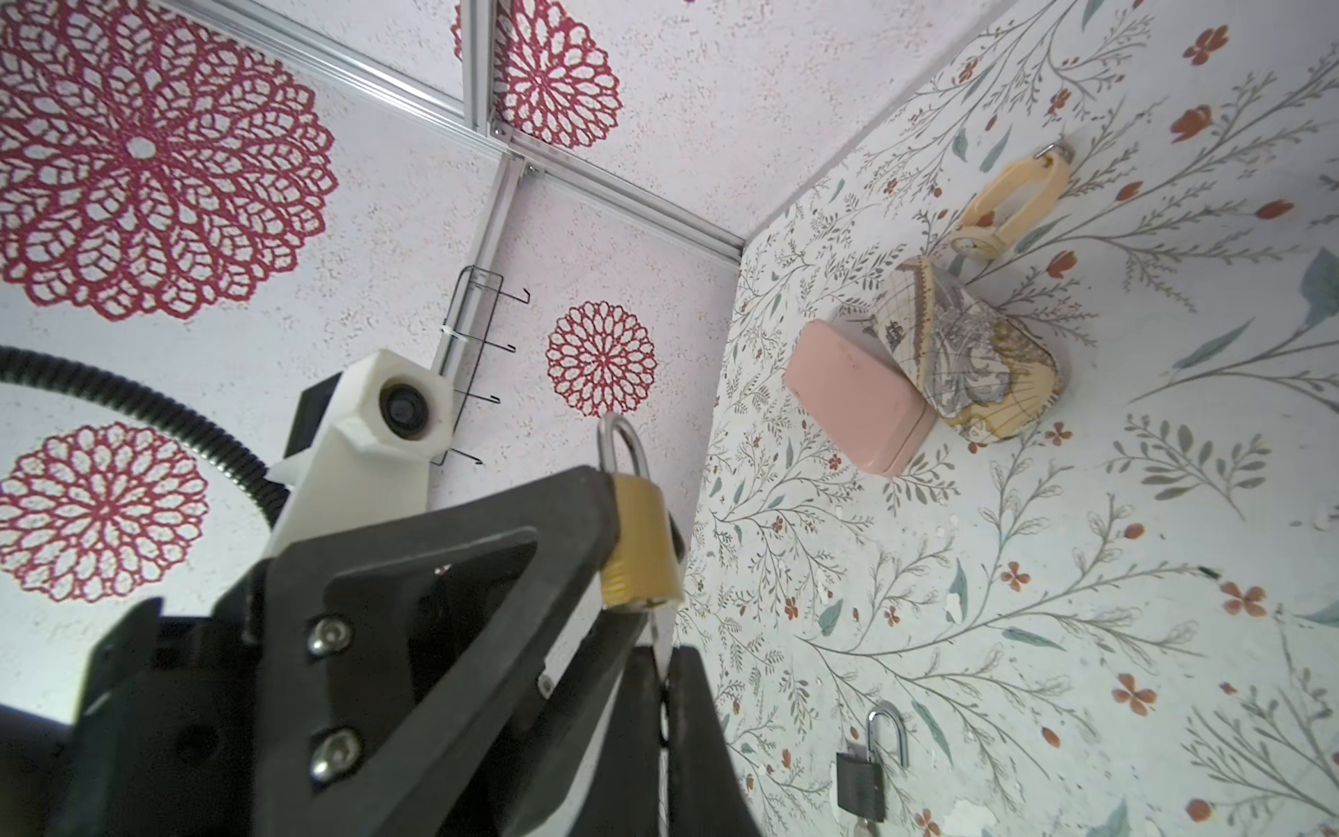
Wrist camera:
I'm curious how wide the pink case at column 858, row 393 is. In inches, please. Close to 2.6 in.
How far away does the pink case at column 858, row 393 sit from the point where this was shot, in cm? Close to 36.1 cm.
